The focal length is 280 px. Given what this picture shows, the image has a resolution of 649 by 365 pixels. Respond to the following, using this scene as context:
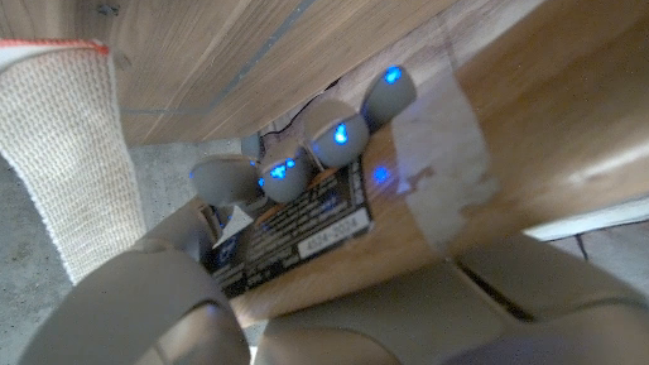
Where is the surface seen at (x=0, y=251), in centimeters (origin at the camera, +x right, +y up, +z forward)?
(-63.4, -12.4, 49.6)

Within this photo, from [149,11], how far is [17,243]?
1.804 feet

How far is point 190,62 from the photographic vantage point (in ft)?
1.410

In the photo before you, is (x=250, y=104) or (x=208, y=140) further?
(x=208, y=140)

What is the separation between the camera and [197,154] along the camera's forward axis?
83.4 centimetres

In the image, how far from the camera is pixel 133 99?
47.8cm

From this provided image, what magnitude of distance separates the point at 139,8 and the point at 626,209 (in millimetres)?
619

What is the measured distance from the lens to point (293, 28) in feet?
1.420

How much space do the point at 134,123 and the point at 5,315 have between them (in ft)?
1.370

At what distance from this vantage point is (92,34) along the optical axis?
313mm

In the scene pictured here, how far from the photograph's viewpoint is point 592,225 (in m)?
0.405

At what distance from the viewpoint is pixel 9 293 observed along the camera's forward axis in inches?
19.28

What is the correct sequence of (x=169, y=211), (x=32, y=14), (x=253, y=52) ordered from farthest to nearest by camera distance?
1. (x=169, y=211)
2. (x=253, y=52)
3. (x=32, y=14)

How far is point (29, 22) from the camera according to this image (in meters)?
0.271

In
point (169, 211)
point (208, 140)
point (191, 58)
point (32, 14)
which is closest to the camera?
point (32, 14)

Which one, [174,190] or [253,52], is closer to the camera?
[253,52]

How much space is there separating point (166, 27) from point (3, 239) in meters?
0.545

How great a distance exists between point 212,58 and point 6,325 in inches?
24.00

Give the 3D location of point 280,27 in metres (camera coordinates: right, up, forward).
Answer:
(-0.065, 0.204, 0.419)

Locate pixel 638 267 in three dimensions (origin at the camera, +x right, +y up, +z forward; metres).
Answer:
(0.412, -0.105, 0.397)

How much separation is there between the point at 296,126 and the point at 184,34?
0.499 meters

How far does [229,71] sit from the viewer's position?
19.34 inches

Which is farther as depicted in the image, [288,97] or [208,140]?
[208,140]
